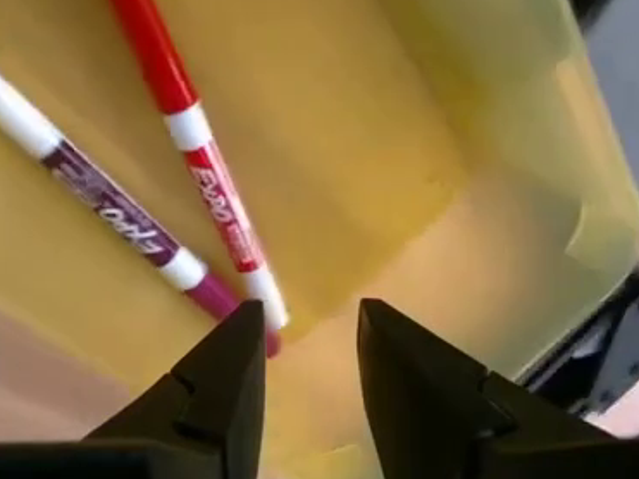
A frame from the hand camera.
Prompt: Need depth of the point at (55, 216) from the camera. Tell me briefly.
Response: Approximately 6.5in.

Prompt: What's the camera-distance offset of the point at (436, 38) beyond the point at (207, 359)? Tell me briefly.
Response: Something like 4.3in.

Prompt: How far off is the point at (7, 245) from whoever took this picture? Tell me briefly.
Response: Close to 6.4in.

